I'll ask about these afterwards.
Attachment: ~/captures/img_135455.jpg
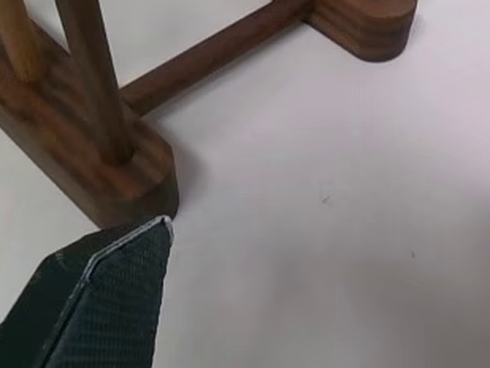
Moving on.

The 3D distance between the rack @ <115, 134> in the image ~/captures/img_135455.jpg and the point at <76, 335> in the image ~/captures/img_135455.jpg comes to 9 centimeters.
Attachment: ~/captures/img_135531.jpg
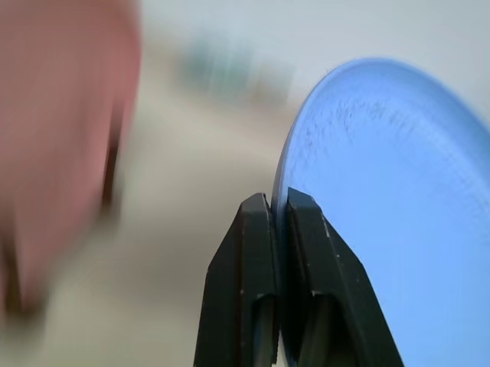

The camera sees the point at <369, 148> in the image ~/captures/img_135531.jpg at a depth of 15 centimeters.
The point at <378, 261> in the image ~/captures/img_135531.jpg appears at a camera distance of 13 centimeters.
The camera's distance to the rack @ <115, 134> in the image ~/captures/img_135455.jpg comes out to 16 centimeters.
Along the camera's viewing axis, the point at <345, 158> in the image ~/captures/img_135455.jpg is 19 centimeters out.
